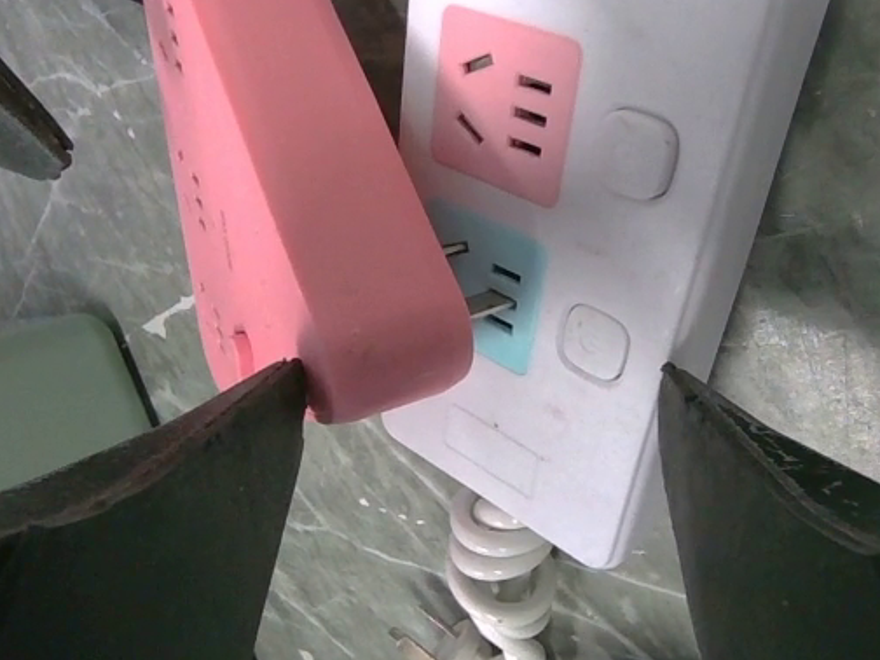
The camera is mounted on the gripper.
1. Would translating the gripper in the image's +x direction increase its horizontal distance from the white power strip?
no
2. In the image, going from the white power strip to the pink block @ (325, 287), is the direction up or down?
down
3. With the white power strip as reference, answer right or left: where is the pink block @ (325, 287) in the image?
left
